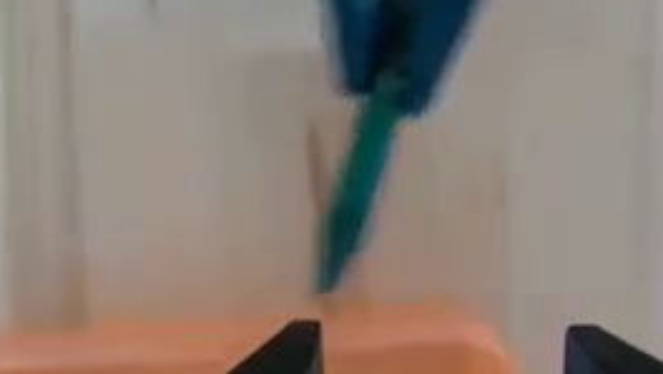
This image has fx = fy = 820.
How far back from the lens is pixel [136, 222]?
27.4 cm
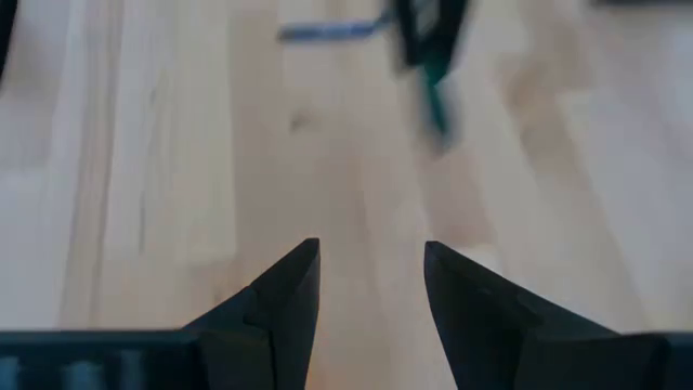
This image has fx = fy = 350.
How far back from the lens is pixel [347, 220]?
25.9 cm
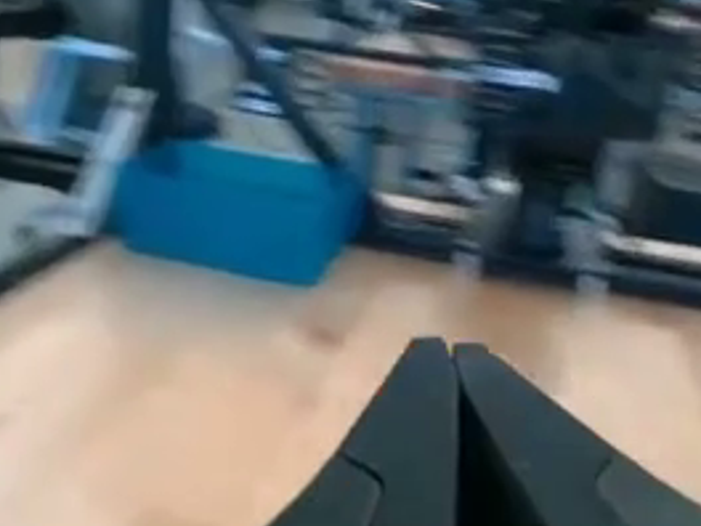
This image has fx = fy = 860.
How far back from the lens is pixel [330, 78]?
193.8 cm
